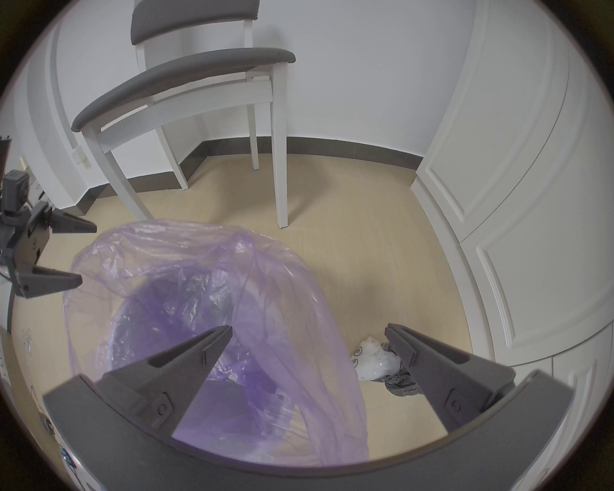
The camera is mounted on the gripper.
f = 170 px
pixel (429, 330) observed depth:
360 mm
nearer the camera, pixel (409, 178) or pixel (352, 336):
Pixel (352, 336)
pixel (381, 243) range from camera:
512 mm
